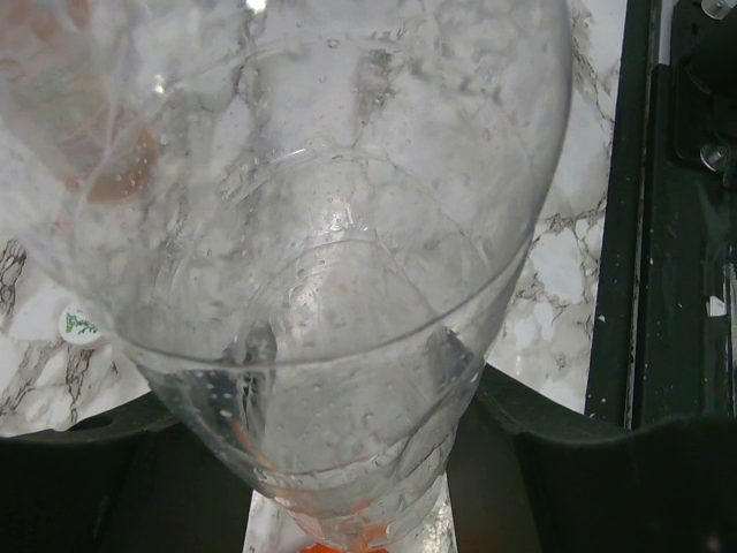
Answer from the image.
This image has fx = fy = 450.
The estimated depth of the spot at x=689, y=199 from the camera is 0.359m.
The spot at x=47, y=300 and the spot at x=694, y=205 are 0.473m apart.
Out of the spot at x=44, y=422 and the spot at x=603, y=212, the one further from the camera is the spot at x=603, y=212.
